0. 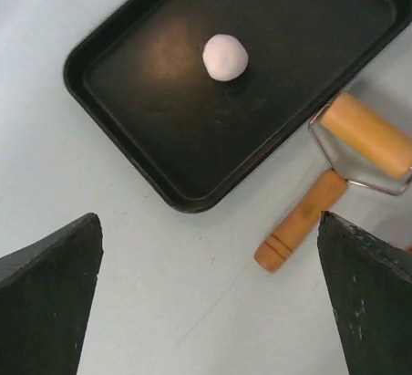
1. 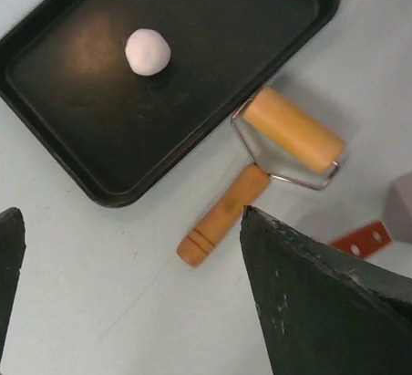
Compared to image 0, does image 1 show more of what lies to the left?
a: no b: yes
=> a: no
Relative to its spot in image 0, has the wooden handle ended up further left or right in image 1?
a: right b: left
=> b: left
